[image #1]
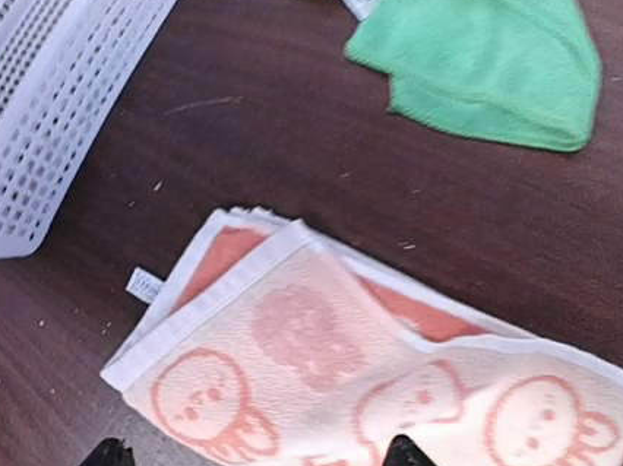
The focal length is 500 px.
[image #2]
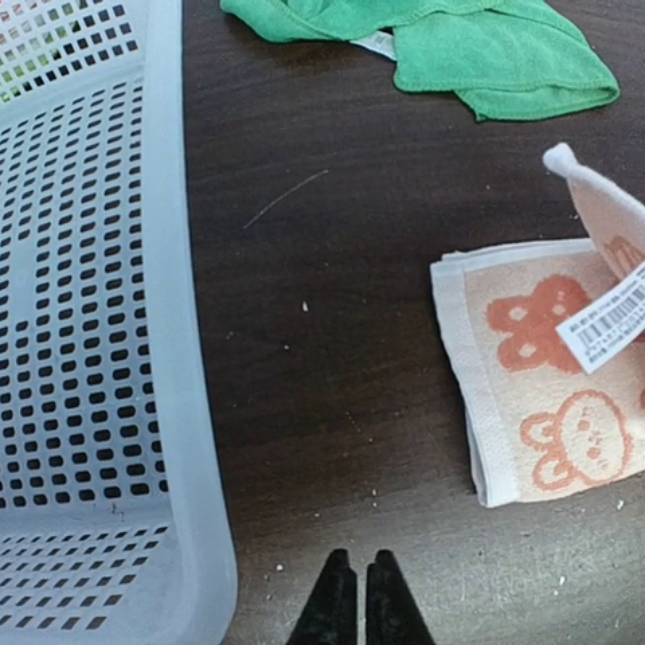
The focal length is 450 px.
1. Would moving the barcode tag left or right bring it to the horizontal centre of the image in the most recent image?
left
